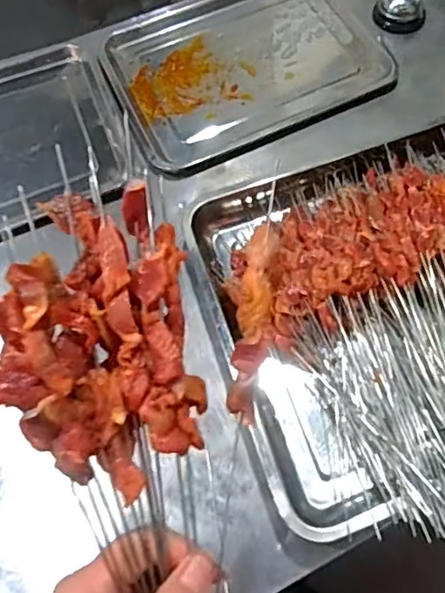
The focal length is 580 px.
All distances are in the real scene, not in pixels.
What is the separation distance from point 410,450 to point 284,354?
6.17 inches

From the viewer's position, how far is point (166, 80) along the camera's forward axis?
0.827 m

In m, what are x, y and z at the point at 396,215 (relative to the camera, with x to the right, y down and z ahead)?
(0.198, -0.092, 0.639)

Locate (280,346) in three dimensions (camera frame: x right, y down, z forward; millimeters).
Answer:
(63, 51, 630)

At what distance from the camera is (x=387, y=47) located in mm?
817

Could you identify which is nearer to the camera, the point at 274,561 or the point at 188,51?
the point at 274,561

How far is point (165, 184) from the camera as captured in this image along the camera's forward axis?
2.430 ft

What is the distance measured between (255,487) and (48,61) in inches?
25.97

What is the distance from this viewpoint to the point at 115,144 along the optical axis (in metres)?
0.773

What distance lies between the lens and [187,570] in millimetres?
313

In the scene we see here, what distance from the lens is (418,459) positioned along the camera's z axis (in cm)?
57.7

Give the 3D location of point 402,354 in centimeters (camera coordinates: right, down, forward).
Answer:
(18.9, 6.0, 60.7)

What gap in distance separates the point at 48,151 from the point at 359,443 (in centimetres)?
56.2

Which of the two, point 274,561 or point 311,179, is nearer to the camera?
point 274,561

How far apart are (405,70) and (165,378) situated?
0.677 meters

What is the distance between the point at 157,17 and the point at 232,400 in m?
0.754

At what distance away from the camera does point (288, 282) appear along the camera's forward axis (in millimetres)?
654

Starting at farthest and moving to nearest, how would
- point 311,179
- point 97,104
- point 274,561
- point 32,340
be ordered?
1. point 97,104
2. point 311,179
3. point 274,561
4. point 32,340

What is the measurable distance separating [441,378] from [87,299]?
1.376ft

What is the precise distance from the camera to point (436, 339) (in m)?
0.604

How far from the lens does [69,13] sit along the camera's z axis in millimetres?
1804

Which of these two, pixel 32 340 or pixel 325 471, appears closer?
pixel 32 340

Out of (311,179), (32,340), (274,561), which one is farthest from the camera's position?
(311,179)
